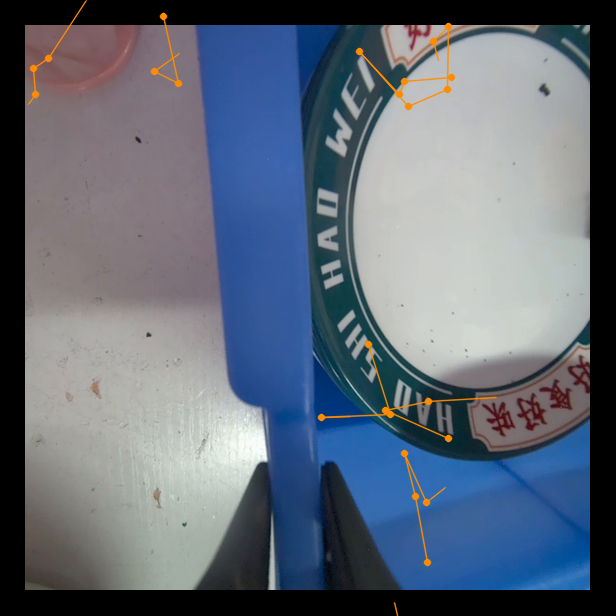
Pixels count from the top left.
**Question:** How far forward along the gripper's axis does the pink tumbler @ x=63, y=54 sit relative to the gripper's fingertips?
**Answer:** Approximately 102 mm

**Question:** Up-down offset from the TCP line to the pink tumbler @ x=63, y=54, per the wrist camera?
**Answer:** 115 mm up

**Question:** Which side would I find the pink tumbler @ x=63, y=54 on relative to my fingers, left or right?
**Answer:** Left

